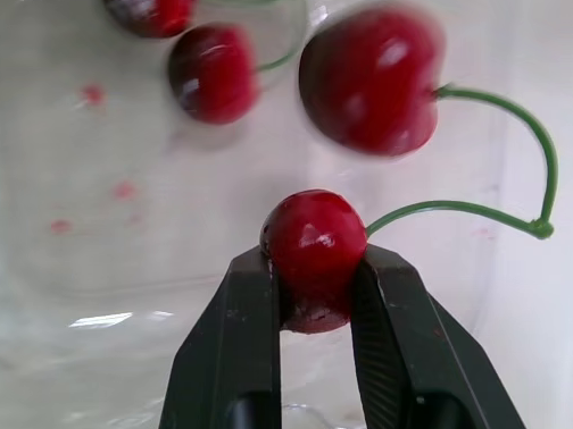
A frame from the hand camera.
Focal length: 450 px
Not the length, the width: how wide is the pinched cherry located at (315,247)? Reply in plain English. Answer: I'd put it at 0.018 meters.
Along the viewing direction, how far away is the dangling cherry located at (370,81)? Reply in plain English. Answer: 0.086 meters.
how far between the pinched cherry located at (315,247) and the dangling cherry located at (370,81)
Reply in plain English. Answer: Straight line: 0.034 meters.
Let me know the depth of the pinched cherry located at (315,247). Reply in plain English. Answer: Estimated at 0.083 meters.
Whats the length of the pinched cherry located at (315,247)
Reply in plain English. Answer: Somewhere around 0.029 meters.
